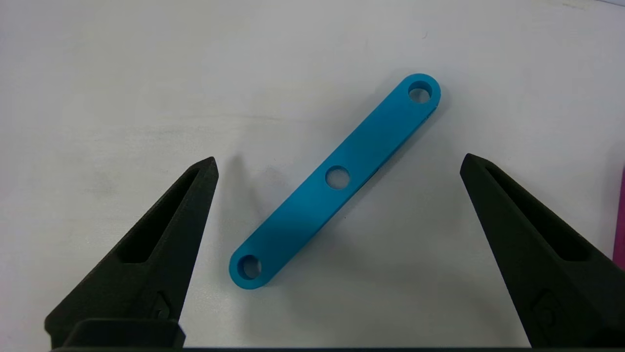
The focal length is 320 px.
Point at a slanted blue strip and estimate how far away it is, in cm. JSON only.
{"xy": [300, 216], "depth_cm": 12.9}
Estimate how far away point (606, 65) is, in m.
0.137
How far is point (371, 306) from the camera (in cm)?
12.6
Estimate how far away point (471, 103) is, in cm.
14.0
